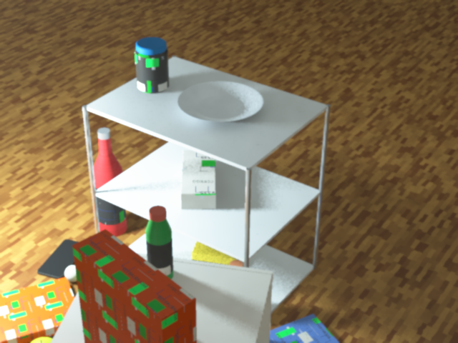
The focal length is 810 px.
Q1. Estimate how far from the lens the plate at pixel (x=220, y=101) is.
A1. 1.76 m.

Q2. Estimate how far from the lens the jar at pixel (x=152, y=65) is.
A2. 1.76 m.

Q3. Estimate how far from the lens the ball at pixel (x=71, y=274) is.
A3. 1.94 m.

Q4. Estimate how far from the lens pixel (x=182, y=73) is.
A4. 1.88 m.

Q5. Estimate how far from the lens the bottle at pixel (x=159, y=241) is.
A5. 1.37 m.

